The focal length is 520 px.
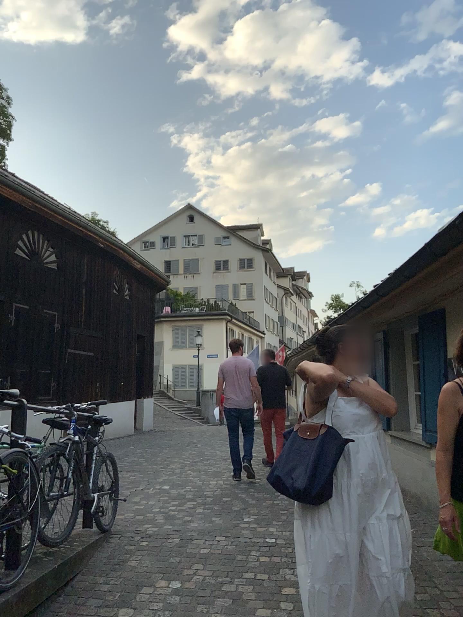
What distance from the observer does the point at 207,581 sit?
352 centimetres

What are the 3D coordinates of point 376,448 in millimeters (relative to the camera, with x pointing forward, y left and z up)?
(2387, -665, -656)

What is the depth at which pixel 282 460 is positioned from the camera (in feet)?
7.90

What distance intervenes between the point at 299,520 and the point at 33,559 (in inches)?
72.0

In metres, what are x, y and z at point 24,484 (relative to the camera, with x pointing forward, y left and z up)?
(2.98, 1.21, -1.03)

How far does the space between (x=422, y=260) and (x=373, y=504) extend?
2446 mm

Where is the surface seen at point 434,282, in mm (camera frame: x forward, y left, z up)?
(4570, -1787, 219)

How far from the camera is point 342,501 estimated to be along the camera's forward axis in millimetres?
2273

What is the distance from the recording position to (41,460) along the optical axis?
3.35m

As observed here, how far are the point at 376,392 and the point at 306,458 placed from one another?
17.9 inches

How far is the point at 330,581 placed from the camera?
2230 mm

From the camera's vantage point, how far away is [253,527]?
4527 mm

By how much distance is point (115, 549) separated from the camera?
4.04 meters

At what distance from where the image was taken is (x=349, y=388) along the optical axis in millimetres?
2400

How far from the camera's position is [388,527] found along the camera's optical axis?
7.55ft
